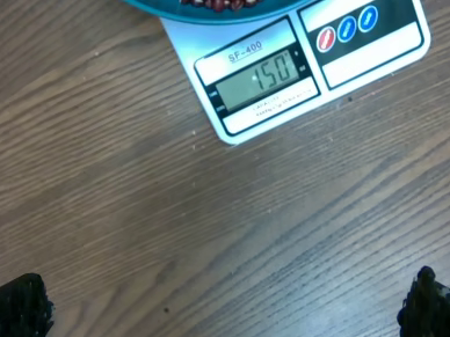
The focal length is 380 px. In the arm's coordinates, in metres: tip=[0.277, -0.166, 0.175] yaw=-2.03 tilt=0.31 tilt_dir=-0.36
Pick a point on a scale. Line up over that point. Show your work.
Scale: at (274, 65)
Spot straight below the gripper: (240, 172)
Offset right in the image ≈ 0.022 m
Offset up in the image ≈ 0.075 m
Image right, in the arm's axes = (cos(yaw), sin(yaw)) = (cos(-2.03), sin(-2.03)) = (-0.443, -0.896)
Image up, in the arm's axes = (-sin(yaw), cos(yaw)) = (0.896, -0.443)
Move = offset right · image right + offset up · image up = 0.022 · (-0.443, -0.896) + 0.075 · (0.896, -0.443) = (0.057, -0.053) m
Target = tip + move = (0.277, -0.166) + (0.057, -0.053) = (0.334, -0.219) m
Length of the move = √(0.057² + (-0.053)²) = 0.078 m
Lined up to begin with (within 0.02 m)? 0.078 ≥ 0.02, so no
